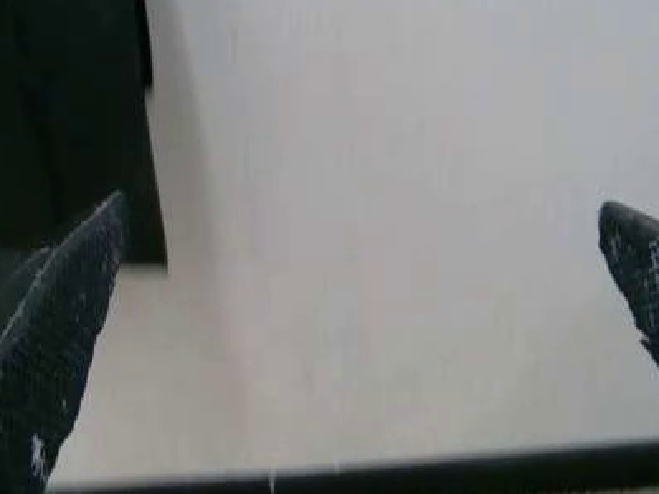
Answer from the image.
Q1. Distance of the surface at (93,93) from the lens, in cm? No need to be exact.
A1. 43

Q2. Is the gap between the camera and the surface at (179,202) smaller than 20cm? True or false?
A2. False.

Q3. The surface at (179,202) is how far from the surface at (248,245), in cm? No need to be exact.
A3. 8

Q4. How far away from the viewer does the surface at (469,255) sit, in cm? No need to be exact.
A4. 58

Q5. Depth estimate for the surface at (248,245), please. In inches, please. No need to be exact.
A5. 22

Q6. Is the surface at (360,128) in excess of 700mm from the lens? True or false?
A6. False.

